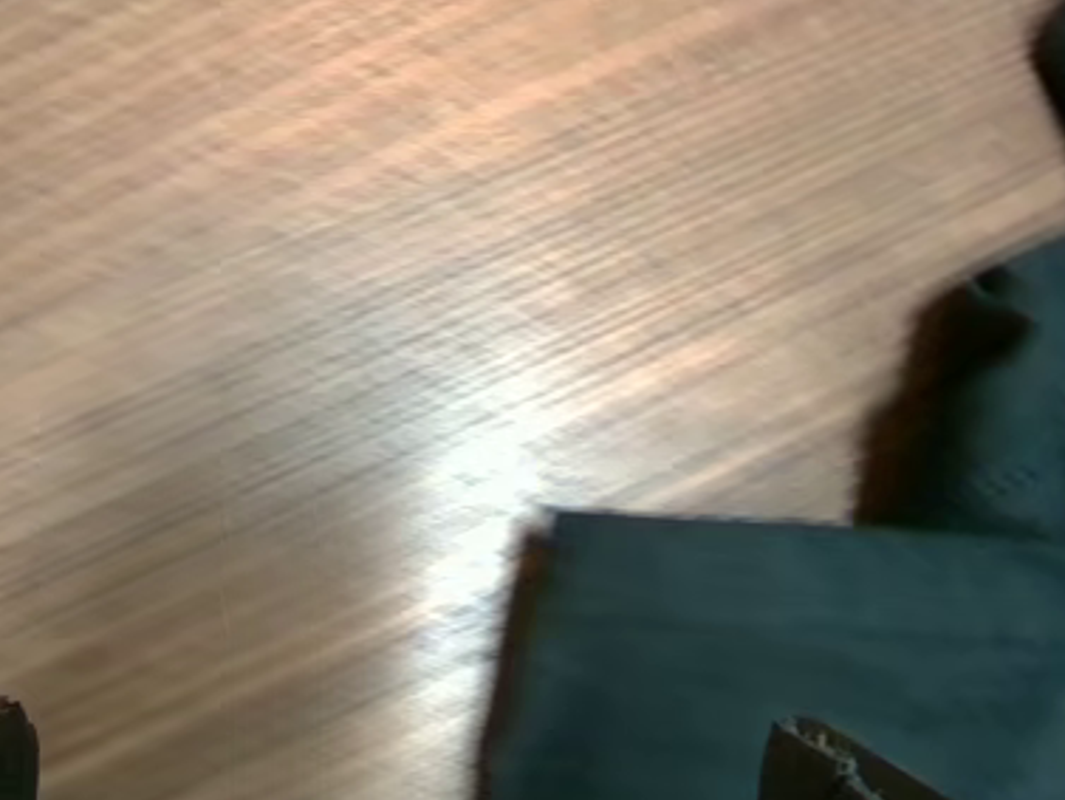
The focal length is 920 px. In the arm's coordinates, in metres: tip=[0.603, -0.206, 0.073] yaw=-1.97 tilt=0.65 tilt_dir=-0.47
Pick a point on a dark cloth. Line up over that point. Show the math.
Dark cloth: at (1038, 634)
Where the gripper would land: (375, 687)
Error right in the image ≈ 0.114 m
Error up in the image ≈ 0.011 m
Image right, in the arm's axes = (cos(yaw), sin(yaw)) = (cos(-1.97), sin(-1.97)) = (-0.389, -0.921)
Image up, in the arm's axes = (-sin(yaw), cos(yaw)) = (0.921, -0.389)
Move = error right * image right + error up * image up = 0.114 * (-0.389, -0.921) + 0.011 * (0.921, -0.389) = (-0.034, -0.109) m
Goal = tip + move = (0.603, -0.206) + (-0.034, -0.109) = (0.569, -0.315) m
Distance to move = sqrt((-0.034)^2 + (-0.109)^2) = 0.114 m
Lined up to begin with (within 0.02 m)? 0.114 >= 0.02, so no
